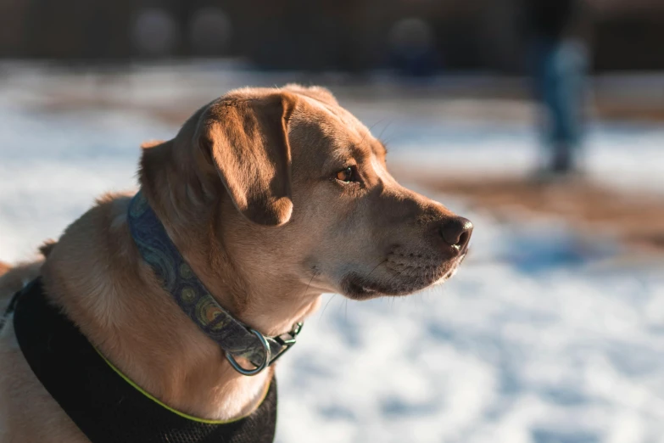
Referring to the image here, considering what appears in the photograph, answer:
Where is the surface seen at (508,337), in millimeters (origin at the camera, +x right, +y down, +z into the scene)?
(1120, 735, 4953)

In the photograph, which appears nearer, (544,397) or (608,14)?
(544,397)

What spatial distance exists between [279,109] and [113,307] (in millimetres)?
855

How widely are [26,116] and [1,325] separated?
16.2 meters

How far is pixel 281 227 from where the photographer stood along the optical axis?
266 centimetres

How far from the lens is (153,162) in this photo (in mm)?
2582

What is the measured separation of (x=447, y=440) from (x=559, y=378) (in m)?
1.00

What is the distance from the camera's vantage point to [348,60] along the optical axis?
36.2 m

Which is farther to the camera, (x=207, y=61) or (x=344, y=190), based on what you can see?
(x=207, y=61)

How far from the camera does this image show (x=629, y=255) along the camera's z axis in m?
6.64

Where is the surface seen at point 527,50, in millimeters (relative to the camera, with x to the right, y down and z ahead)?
(2756, -2404, 10977)

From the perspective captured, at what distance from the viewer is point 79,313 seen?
98.7 inches

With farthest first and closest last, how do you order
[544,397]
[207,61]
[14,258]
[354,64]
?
[207,61] > [354,64] > [14,258] > [544,397]

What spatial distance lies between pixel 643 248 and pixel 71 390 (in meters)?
5.70

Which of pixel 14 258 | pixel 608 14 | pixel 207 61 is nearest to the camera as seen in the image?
pixel 14 258

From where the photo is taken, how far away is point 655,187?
9.82 metres

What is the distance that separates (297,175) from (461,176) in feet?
27.1

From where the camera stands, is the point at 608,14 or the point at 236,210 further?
the point at 608,14

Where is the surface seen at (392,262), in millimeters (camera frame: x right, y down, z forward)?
(212, 145, 2744)

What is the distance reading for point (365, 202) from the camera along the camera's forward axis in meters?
2.83

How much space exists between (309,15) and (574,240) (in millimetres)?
32308

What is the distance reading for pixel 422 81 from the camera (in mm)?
29891

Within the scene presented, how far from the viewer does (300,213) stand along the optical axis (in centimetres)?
271
